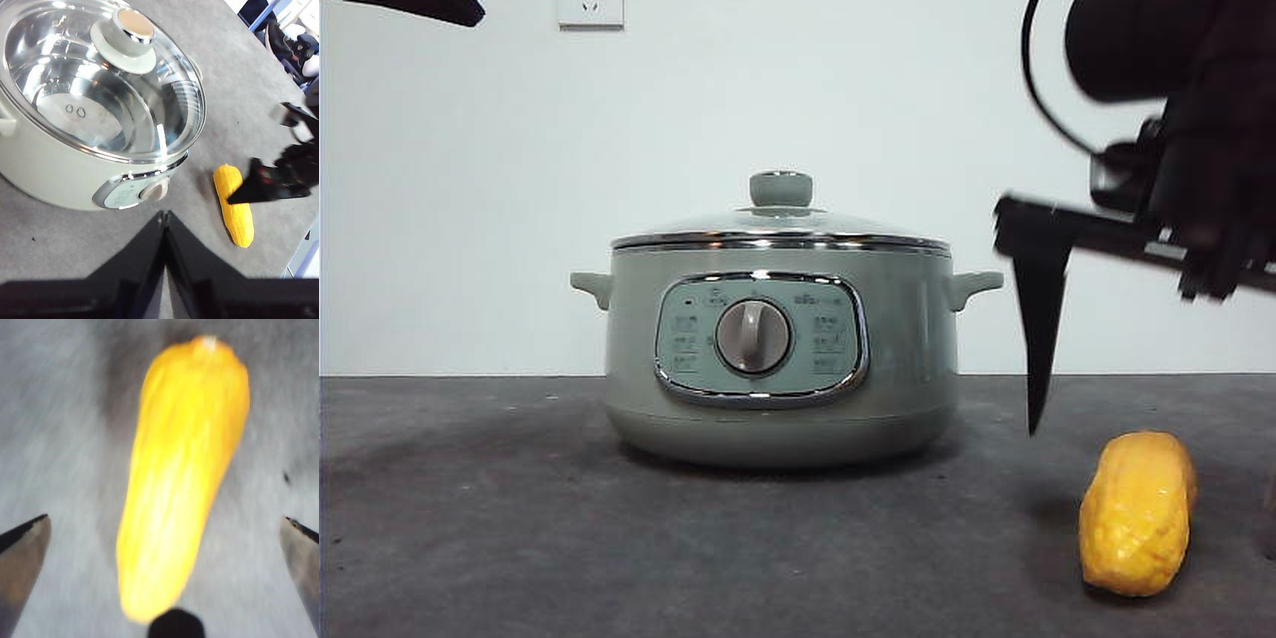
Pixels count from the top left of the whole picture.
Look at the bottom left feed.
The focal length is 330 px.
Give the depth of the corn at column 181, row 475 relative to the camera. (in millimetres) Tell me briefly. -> Somewhere near 124 mm.
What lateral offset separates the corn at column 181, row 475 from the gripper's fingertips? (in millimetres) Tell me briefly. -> Probably 4 mm right.
